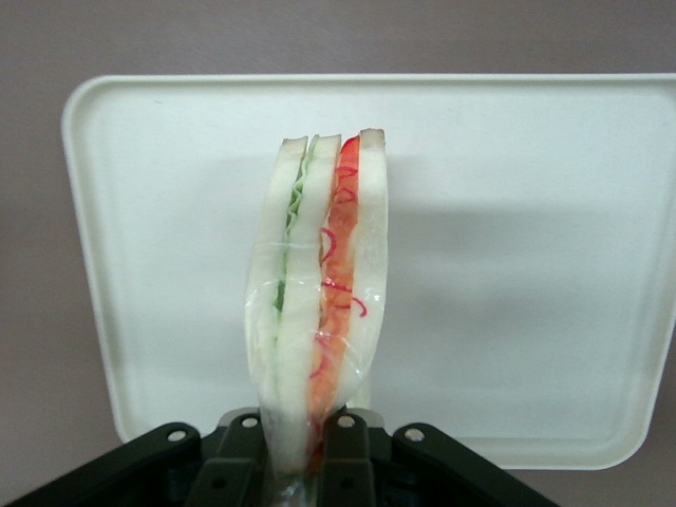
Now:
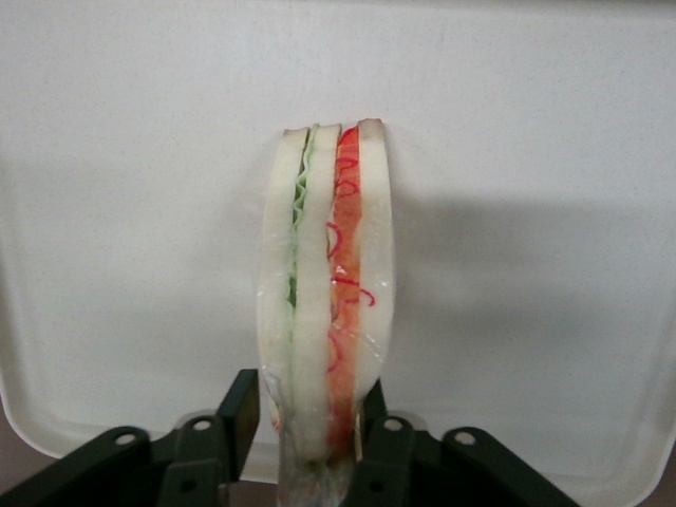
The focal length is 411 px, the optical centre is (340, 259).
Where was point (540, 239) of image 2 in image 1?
[541, 254]
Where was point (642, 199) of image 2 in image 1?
[615, 219]
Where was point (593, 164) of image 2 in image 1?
[577, 196]
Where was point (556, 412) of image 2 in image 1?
[563, 388]
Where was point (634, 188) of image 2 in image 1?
[608, 212]
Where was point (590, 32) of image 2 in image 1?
[567, 104]
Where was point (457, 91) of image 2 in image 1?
[474, 149]
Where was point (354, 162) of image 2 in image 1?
moved
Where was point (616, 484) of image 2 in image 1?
[614, 442]
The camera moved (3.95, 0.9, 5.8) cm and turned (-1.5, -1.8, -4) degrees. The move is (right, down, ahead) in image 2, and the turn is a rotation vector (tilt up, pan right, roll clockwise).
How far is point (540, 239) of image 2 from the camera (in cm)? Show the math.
Same point in image 1: (541, 254)
Lens distortion: small
Without the rotation = (541, 254) rotated by (1.5, 1.8, 4) degrees = (558, 258)
Disparity in y = 258 - 239 = 19 px
Pixels from centre = 258 - 259 = -1 px
Depth = (focal length * move down - pixels from centre * move ahead) / disparity = (411 * 0.9 - (-1) * 5.8) / 19 = (369.9 - (-5.8)) / 19 = 375.7 / 19 = 19.8 cm
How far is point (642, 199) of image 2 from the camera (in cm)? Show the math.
Same point in image 1: (615, 219)
Lens distortion: small
Without the rotation = (615, 219) rotated by (1.5, 1.8, 4) degrees = (637, 227)
Disparity in y = 227 - 199 = 28 px
Pixels from centre = 227 - 259 = -32 px
Depth = (focal length * move down - pixels from centre * move ahead) / disparity = (411 * 0.9 - (-32) * 5.8) / 28 = (369.9 - (-185.6)) / 28 = 555.5 / 28 = 19.8 cm
